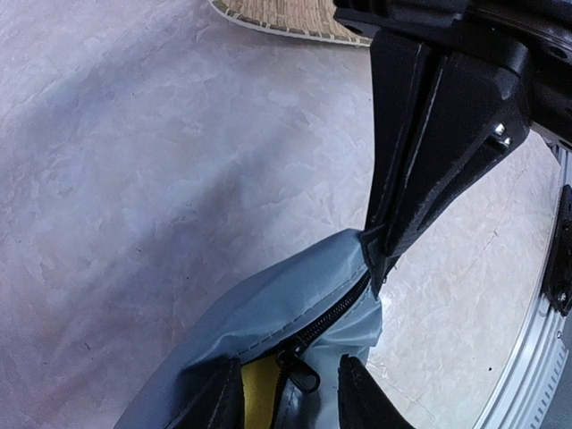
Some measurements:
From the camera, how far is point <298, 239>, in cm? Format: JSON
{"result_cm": 21.9}
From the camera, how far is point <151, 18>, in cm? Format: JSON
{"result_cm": 23.9}
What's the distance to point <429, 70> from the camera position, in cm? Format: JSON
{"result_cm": 8.0}
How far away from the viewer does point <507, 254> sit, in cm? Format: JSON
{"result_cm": 27.6}
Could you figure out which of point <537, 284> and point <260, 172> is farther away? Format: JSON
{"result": "point <537, 284>"}
